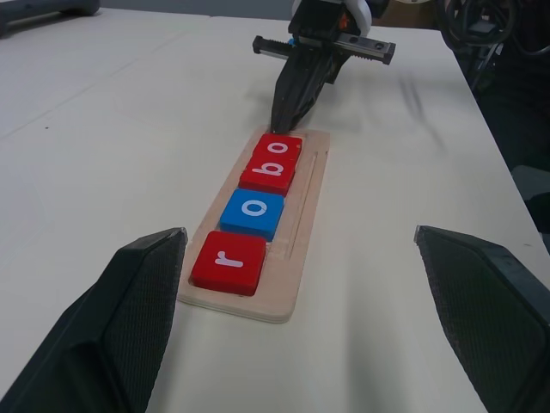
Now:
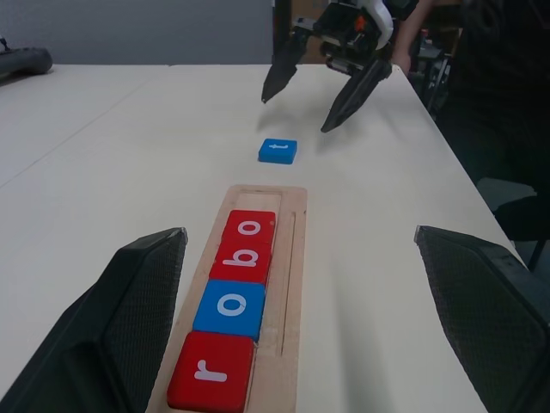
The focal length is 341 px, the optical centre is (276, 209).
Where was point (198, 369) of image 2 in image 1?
[218, 257]
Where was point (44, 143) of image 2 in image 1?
[89, 76]
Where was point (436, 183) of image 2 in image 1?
[461, 143]
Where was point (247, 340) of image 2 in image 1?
[262, 240]
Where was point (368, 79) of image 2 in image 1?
moved
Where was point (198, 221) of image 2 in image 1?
[225, 153]
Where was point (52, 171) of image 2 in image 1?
[95, 100]
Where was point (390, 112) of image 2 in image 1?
[426, 75]
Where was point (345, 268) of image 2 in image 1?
[357, 205]
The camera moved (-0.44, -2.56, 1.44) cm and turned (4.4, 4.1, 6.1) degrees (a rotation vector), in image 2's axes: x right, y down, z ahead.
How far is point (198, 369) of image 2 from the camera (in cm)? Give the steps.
Same point in image 1: (218, 257)
Lens distortion: small
Corrected for the turn = (218, 257) rotated by (-4.4, -4.1, -6.1) degrees = (199, 292)
Parallax in y = 292 - 369 = -77 px
Pixels from centre = 292 - 209 = 83 px
Depth = (focal length * move down - pixels from centre * move ahead) / parallax = (341 * (-2.56) - 83 * 1.44) / (-77) = (-872.96 - 119.52) / (-77) = -992.48 / (-77) = 12.9 cm
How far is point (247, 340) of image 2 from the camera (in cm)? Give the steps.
Same point in image 1: (262, 240)
Lens distortion: small
Corrected for the turn = (262, 240) rotated by (-4.4, -4.1, -6.1) degrees = (242, 269)
Parallax in y = 269 - 340 = -71 px
Pixels from centre = 269 - 209 = 60 px
Depth = (focal length * move down - pixels from centre * move ahead) / parallax = (341 * (-2.56) - 60 * 1.44) / (-71) = (-872.96 - 86.4) / (-71) = -959.36 / (-71) = 13.5 cm
